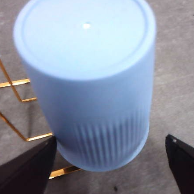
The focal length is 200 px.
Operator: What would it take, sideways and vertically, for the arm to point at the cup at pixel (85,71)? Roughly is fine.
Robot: left 1 centimeter; up 6 centimeters
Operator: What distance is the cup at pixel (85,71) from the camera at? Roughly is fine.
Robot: 7 centimeters
